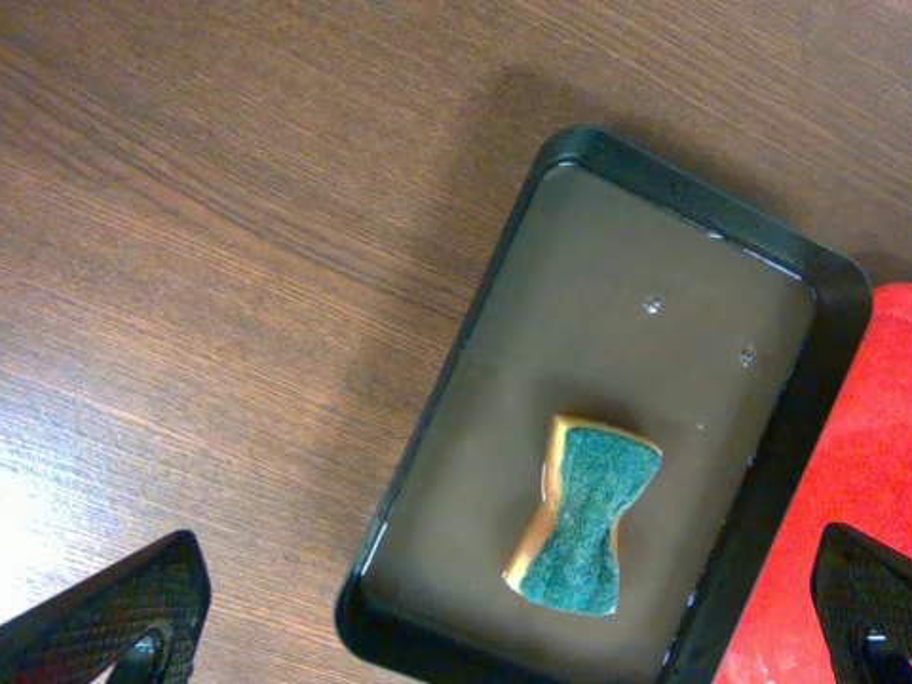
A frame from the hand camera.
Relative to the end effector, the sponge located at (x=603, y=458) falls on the right.
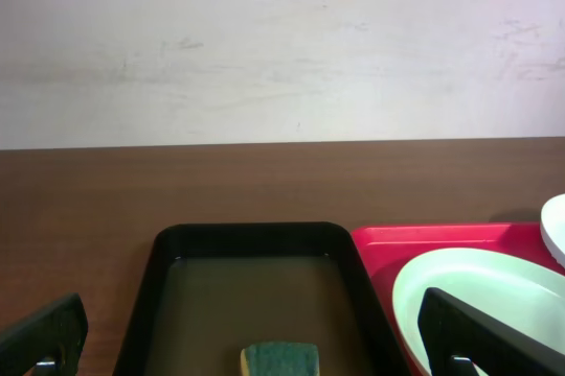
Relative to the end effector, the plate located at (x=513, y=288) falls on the right.
